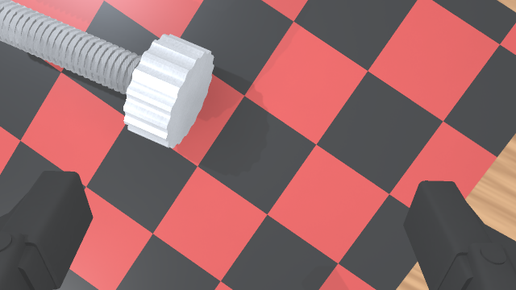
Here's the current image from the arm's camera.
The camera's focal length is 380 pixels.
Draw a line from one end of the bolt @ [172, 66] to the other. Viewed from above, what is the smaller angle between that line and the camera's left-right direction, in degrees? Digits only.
23
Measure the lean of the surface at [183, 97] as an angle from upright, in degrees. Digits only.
0
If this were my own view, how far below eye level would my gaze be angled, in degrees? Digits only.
83
